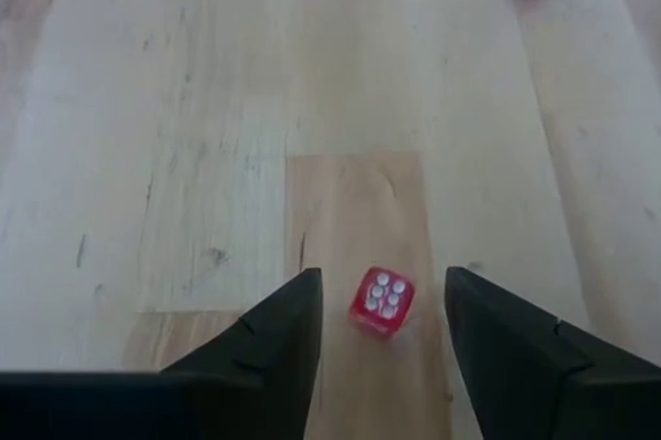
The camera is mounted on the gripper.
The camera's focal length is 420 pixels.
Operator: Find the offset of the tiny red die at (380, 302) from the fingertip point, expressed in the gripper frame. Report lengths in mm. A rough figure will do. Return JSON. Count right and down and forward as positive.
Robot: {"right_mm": -2, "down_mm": 5, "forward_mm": -1}
